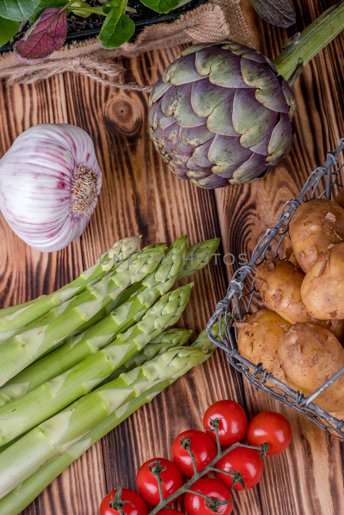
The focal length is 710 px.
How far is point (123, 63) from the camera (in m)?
0.492
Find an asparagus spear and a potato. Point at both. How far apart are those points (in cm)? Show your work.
Asparagus spear: at (153, 350), depth ≈ 44.1 cm
Potato: at (262, 340), depth ≈ 37.3 cm
Difference in the image plane ≈ 6.1 cm
Depth difference = 44.1 − 37.3 = 6.8 cm
Total distance = √(difference in the image plane² + depth difference²) = √(6.1² + 6.8²) = 9.1 cm
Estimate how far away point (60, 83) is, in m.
0.491
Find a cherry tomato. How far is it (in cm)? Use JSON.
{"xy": [227, 422], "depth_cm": 41.8}
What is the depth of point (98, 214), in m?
0.475
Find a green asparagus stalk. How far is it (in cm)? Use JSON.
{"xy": [188, 265], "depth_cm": 45.2}
